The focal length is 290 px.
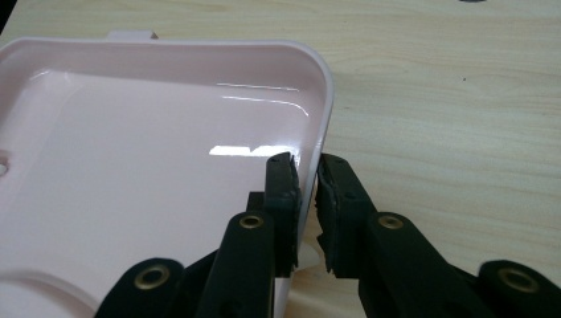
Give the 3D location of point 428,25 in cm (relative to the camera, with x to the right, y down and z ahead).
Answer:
(10.9, -9.8, 21.1)

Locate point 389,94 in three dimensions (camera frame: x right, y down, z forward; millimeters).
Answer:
(79, -46, 206)

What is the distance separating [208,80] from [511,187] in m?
0.19

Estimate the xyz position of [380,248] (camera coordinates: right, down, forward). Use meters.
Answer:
(0.022, 0.019, 0.062)

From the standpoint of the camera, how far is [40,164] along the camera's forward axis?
16.5cm

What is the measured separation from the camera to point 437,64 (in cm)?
20.2

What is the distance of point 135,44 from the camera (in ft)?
0.50

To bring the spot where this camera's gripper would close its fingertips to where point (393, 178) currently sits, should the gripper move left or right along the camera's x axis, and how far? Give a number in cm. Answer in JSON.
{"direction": "right", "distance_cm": 6.7}

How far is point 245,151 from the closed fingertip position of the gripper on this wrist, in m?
0.04

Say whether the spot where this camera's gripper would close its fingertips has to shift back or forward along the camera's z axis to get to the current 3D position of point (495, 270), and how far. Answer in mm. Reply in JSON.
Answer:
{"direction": "back", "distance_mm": 57}

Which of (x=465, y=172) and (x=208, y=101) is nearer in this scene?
(x=208, y=101)

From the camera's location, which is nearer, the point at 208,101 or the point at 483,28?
the point at 208,101

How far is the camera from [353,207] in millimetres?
74

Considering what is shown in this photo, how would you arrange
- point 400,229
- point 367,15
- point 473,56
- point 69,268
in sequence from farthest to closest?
point 367,15
point 473,56
point 69,268
point 400,229

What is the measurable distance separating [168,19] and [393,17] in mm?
220

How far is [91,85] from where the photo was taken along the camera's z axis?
180 mm

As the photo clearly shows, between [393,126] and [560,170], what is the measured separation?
0.310ft

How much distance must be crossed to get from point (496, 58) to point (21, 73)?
30.9 cm

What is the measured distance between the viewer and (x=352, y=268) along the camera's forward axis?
0.249 feet

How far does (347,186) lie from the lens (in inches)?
3.19

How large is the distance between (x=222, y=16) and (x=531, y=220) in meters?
0.28

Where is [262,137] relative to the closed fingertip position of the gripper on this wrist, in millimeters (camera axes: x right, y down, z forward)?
(-17, -17, 24)

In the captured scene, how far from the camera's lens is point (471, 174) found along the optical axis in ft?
0.58

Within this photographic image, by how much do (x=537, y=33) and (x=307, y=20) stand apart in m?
0.16

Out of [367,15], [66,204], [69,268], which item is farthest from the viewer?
[367,15]

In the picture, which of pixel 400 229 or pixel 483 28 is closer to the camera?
pixel 400 229

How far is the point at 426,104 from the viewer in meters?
0.20
